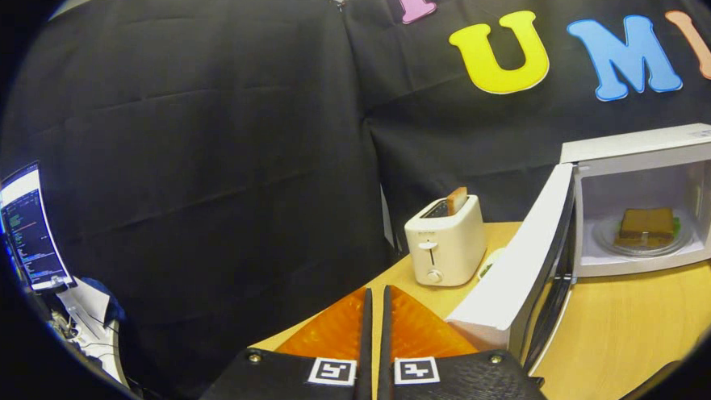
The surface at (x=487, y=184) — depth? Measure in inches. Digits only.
31.4

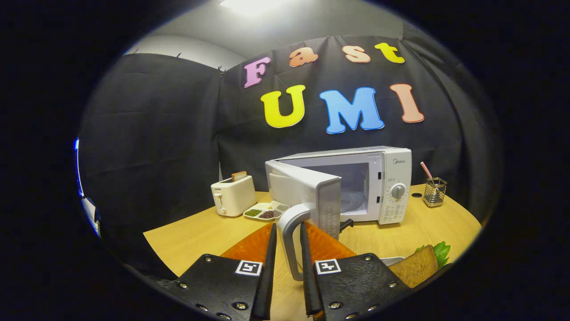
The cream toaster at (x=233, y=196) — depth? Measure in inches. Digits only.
21.8

